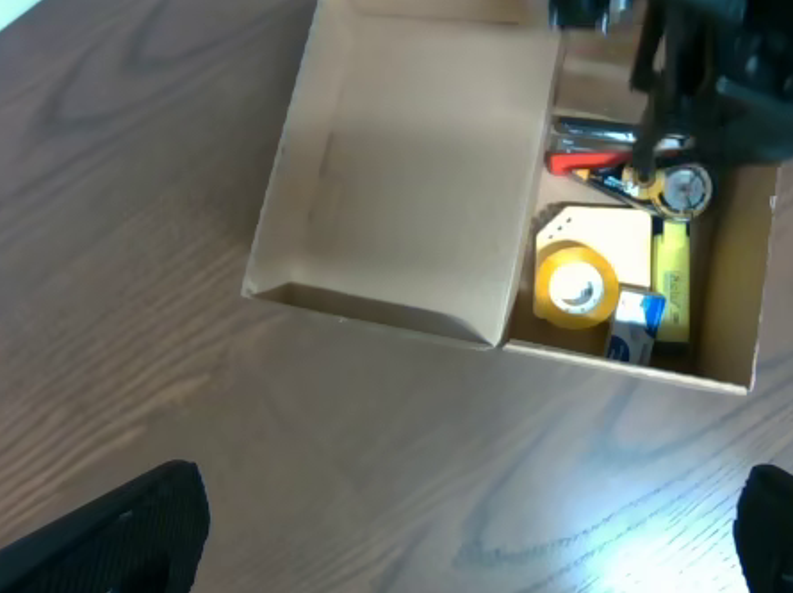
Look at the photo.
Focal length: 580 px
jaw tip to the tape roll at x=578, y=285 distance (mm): 312
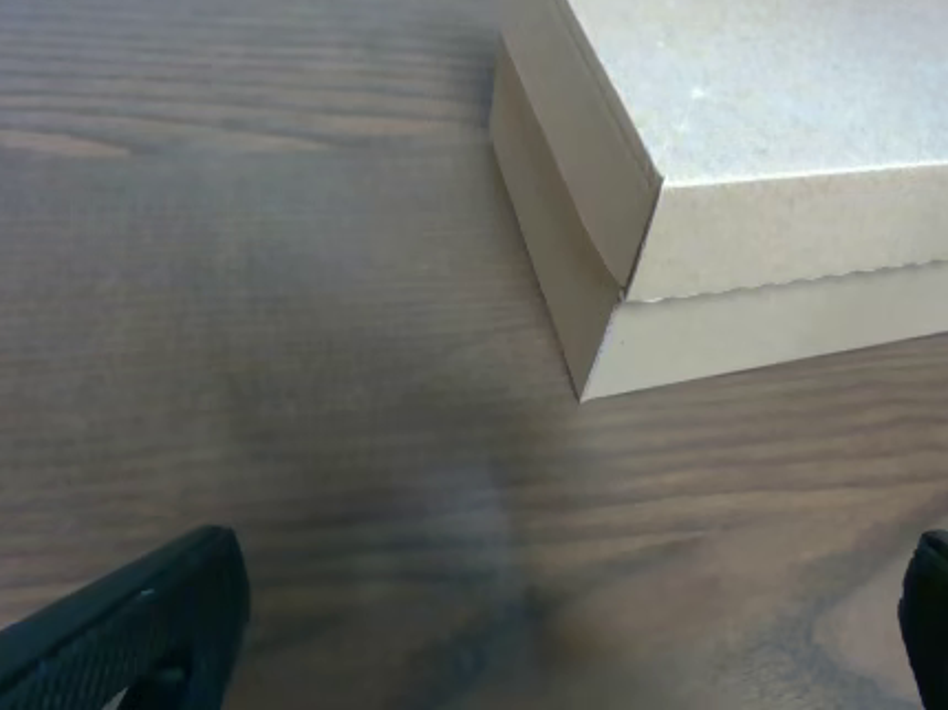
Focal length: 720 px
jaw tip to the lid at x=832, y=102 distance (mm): 147
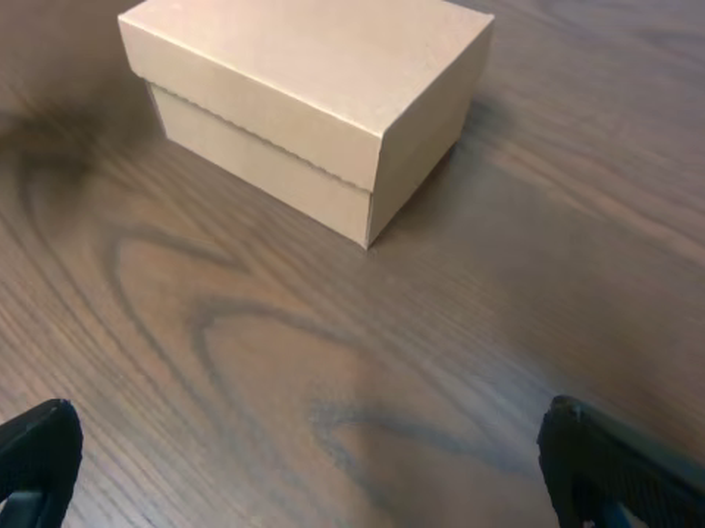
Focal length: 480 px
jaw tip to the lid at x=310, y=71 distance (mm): 217
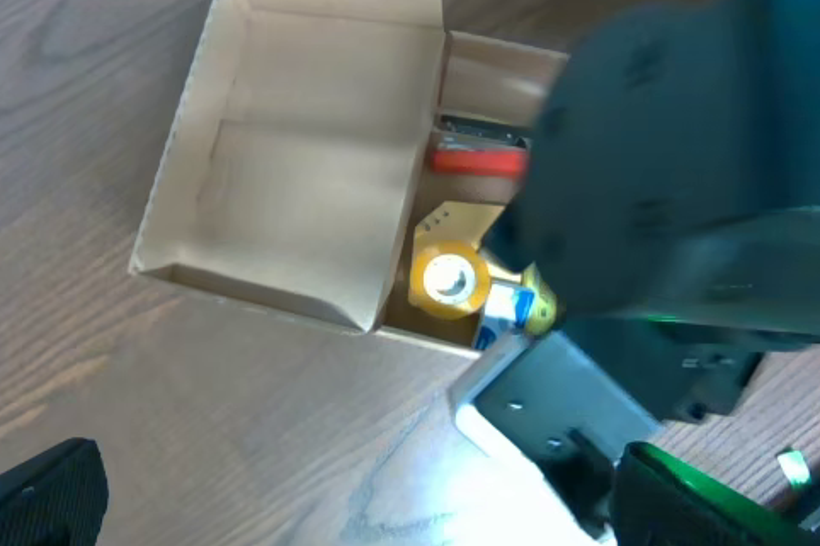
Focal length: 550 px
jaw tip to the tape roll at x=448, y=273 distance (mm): 310
